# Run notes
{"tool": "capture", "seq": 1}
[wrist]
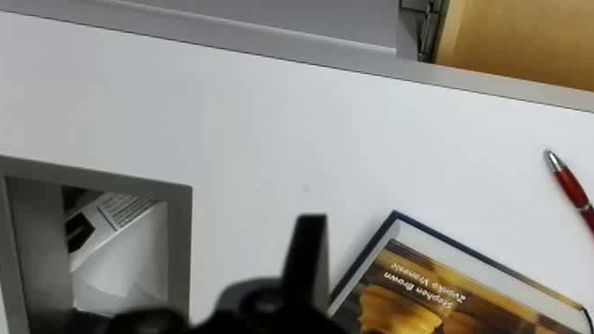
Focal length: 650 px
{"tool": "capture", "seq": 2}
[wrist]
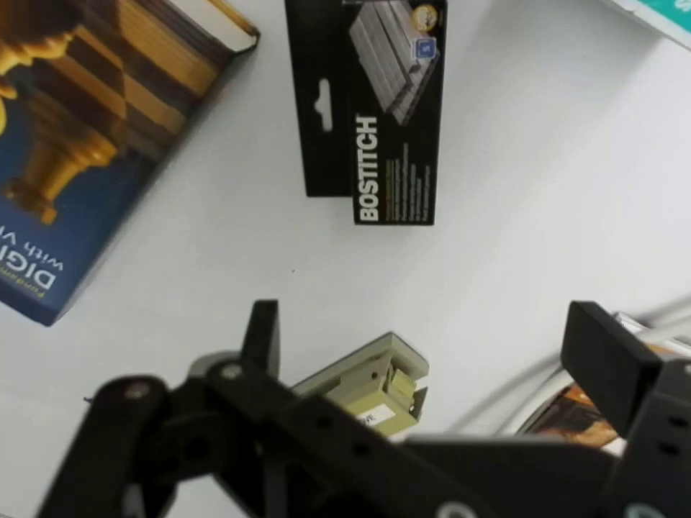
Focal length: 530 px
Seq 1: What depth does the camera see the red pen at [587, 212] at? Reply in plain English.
It's 47.6 centimetres away.
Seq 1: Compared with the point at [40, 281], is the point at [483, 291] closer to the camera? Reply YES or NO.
YES
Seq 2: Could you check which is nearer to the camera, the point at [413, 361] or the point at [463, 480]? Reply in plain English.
The point at [463, 480], it seems.
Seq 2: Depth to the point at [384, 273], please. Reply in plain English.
Depth: 32.9 centimetres.
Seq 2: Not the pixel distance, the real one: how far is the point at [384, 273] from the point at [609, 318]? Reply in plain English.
~19.0 centimetres
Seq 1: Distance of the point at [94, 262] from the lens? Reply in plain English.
The depth is 61.1 centimetres.
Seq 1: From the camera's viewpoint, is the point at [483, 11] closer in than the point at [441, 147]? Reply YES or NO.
NO
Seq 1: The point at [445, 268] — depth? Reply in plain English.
Close to 49.0 centimetres.
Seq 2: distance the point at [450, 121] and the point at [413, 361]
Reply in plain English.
Just about 16.7 centimetres.
